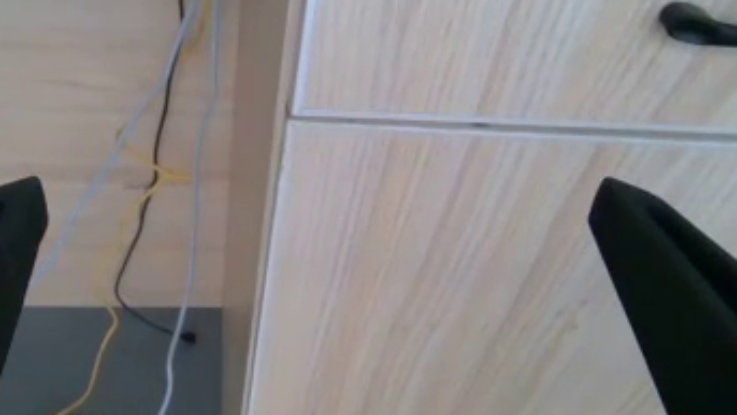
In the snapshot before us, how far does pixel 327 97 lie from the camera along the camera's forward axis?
1.174 ft

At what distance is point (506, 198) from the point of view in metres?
0.439

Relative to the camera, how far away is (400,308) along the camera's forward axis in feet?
1.654

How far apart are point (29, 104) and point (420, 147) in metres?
0.684

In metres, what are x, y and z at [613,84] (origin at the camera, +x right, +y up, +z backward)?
(0.121, 0.060, -0.381)

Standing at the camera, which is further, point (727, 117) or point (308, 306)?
point (308, 306)

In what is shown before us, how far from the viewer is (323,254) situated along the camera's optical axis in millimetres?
453

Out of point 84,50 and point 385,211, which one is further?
point 84,50

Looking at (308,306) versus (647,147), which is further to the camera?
(308,306)

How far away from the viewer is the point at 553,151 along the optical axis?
41.3 cm

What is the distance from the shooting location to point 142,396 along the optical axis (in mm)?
1080

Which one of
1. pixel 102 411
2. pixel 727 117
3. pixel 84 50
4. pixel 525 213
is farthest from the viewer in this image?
pixel 102 411

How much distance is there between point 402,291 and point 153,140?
22.44 inches

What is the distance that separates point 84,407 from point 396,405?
0.674m

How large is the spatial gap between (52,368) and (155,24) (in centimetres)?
59.8

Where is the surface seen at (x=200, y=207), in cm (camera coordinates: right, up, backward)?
(-25.1, -0.4, -103.3)

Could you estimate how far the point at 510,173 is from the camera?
0.422 m

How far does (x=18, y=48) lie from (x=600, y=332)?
717 mm

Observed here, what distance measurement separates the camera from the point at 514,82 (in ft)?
1.210

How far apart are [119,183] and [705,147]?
0.781 m

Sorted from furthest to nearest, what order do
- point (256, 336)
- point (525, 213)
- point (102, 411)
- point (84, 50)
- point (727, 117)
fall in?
point (102, 411) → point (84, 50) → point (256, 336) → point (525, 213) → point (727, 117)

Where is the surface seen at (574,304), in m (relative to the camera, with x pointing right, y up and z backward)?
(0.144, -0.071, -0.532)

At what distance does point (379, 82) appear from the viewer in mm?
356
